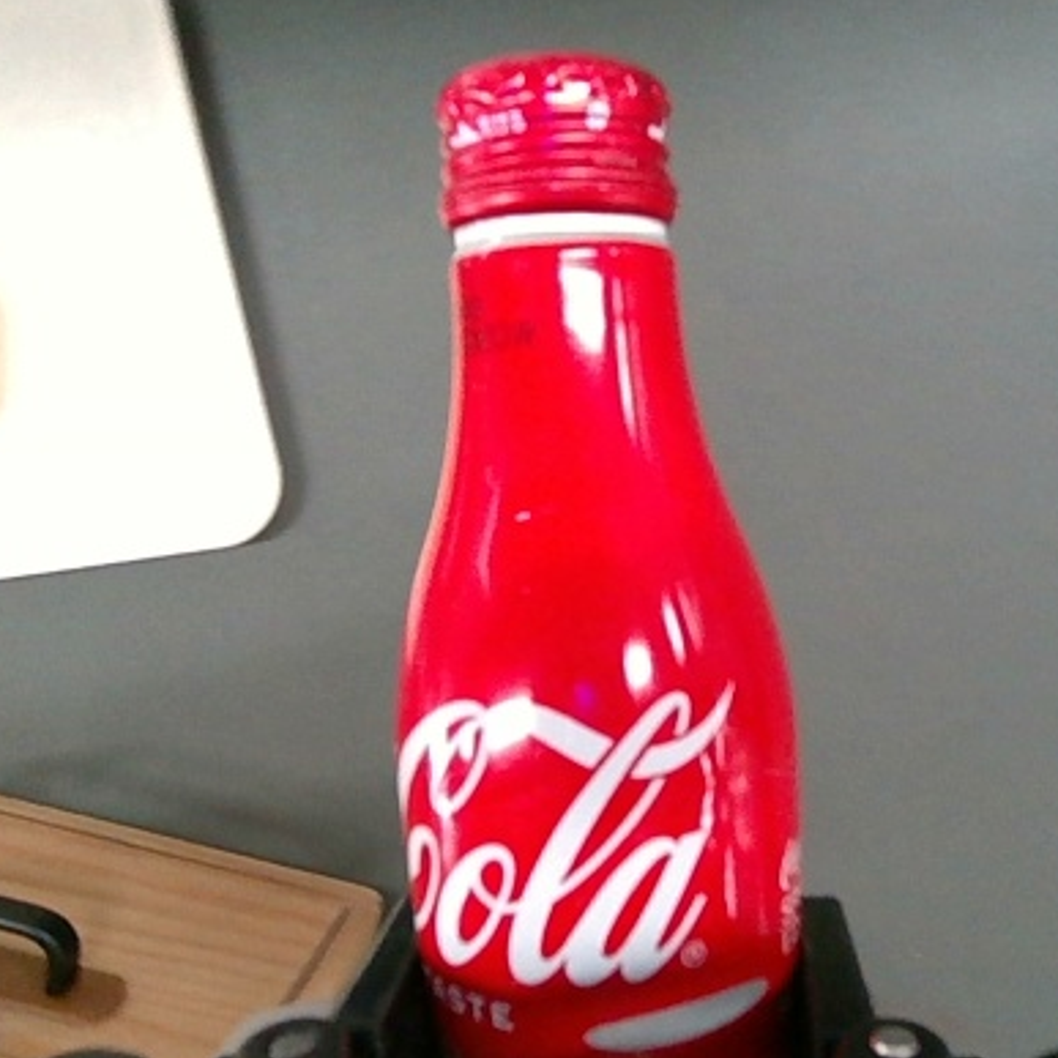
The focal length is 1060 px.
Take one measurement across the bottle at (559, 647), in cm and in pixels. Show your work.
Physical size ≈ 4.4 cm
Endpoints: (406, 650), (780, 644)
Size in the image = √((780 − 406)² + (650 − 644)²) = 374 px
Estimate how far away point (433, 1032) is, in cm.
13.8
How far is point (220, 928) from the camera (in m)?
0.500
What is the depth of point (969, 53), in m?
0.447
